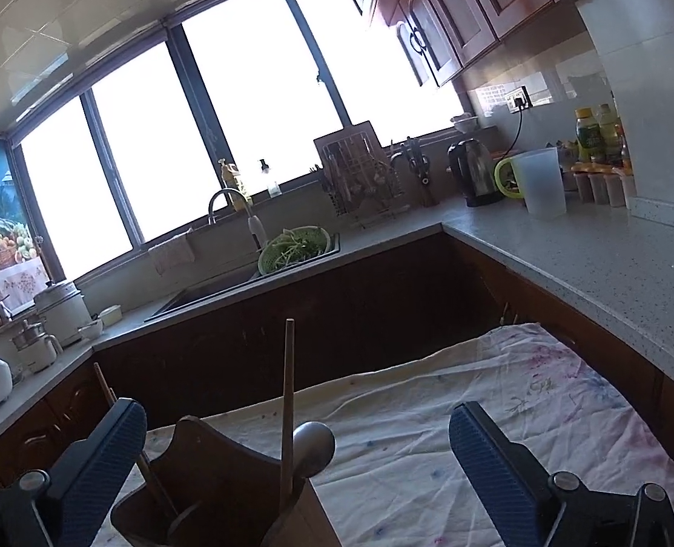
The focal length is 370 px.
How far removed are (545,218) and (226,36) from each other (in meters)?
1.82

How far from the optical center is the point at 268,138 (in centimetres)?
181.5

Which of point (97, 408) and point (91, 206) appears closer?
point (97, 408)

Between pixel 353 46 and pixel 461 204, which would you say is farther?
pixel 353 46

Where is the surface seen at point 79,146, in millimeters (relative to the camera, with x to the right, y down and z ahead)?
(-1540, -815, 1784)

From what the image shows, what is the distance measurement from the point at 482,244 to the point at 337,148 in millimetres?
861

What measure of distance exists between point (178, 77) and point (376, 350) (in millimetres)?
1743

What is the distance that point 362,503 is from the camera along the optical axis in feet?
1.05

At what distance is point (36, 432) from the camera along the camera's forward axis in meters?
0.85

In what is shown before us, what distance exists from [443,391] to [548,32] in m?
0.96

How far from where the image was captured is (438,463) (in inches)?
13.33

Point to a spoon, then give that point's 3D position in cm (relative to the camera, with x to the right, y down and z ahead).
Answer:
(314, 452), at (-1.2, 10.7, 20.6)

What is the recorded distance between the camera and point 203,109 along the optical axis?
177.1cm

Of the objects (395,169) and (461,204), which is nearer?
(461,204)

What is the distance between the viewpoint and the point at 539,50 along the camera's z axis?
3.079ft

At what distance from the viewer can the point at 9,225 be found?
1.60 m

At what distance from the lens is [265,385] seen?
4.303 ft

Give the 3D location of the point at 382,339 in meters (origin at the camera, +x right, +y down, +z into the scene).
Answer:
(0.158, 0.225, 1.264)
